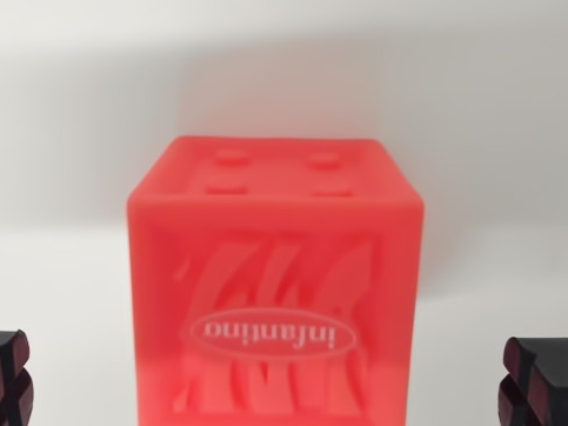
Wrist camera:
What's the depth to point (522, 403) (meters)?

0.106 m.

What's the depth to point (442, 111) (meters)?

0.154 m.

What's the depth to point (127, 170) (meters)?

0.159 m.

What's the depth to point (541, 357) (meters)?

0.100 m.

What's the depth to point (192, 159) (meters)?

0.136 m.

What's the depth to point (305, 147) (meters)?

0.147 m.

